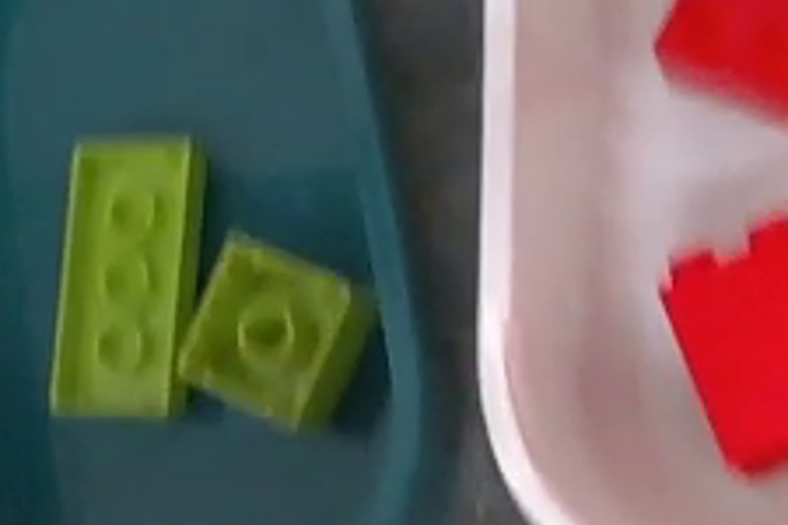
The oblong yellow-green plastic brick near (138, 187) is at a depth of 13in.
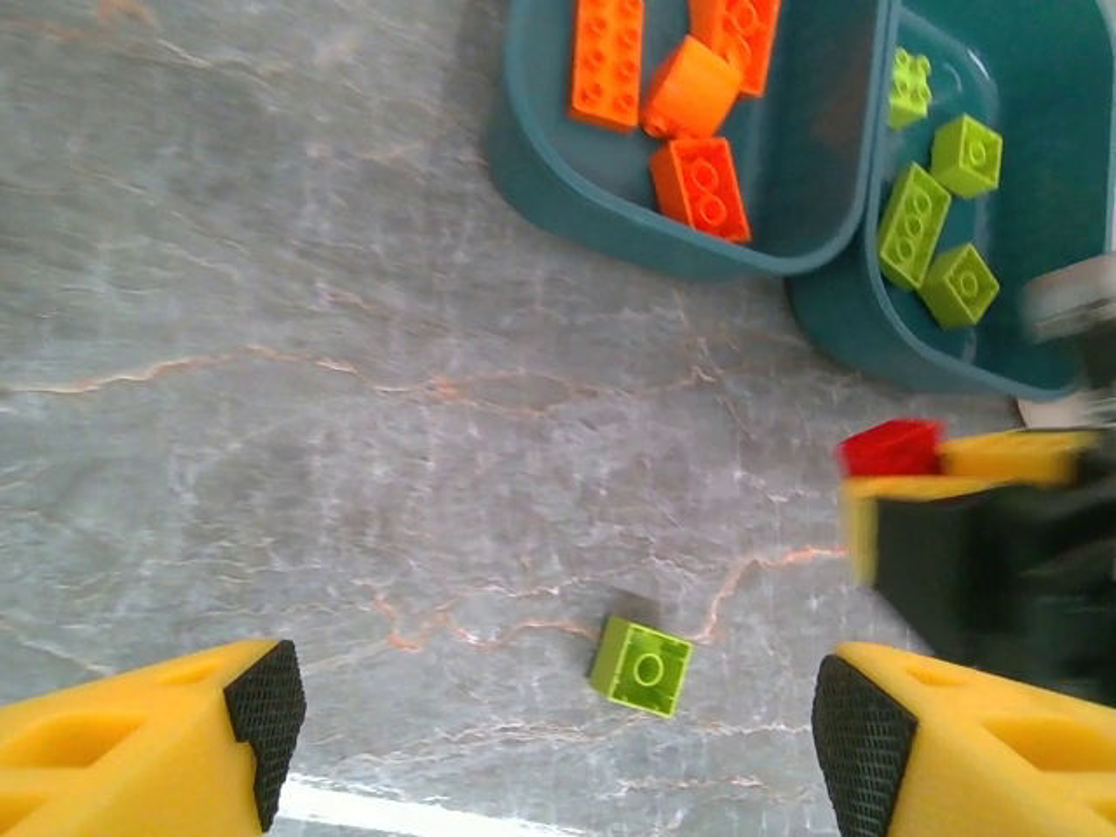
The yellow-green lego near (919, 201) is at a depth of 15in.
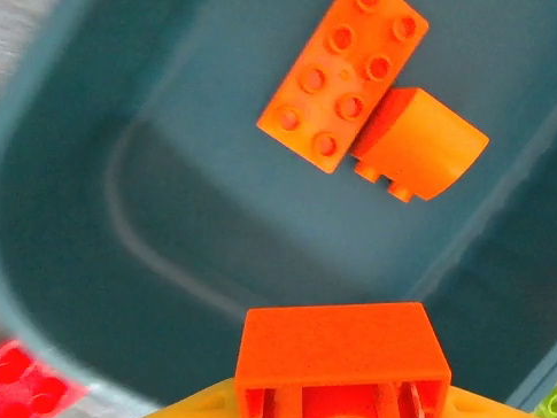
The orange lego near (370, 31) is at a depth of 6in.
